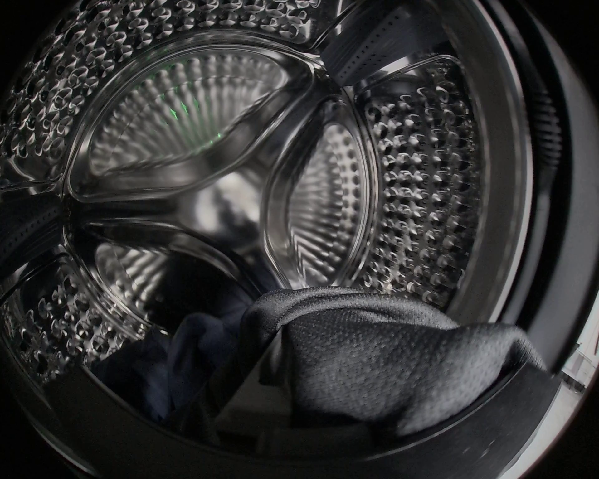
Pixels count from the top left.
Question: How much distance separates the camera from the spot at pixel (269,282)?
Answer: 22.3 cm.

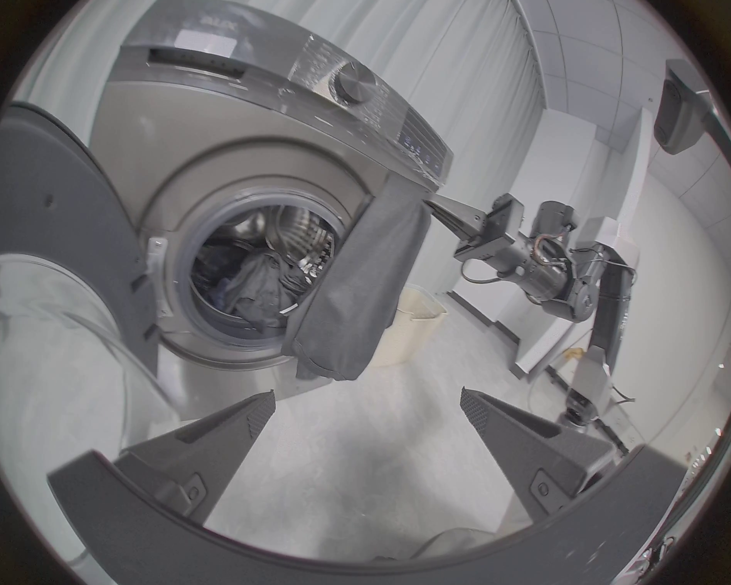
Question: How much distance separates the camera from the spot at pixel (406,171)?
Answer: 33.3 cm.

